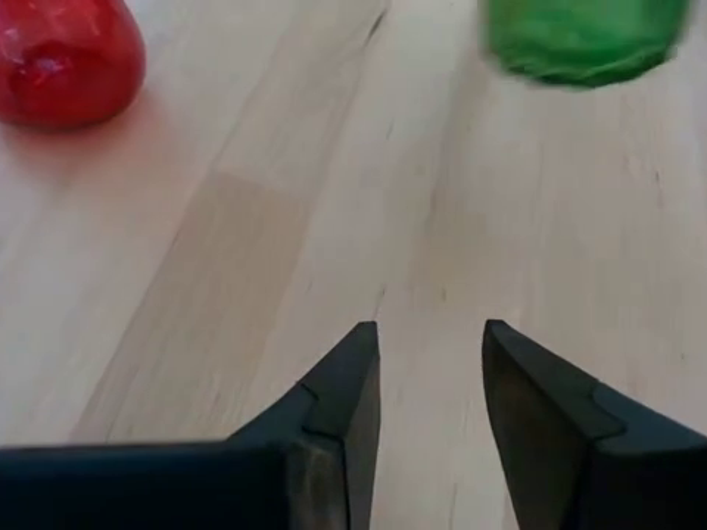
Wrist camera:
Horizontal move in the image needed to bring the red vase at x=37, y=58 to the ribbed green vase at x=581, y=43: right.
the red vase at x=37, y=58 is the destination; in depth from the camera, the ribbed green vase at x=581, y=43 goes closer
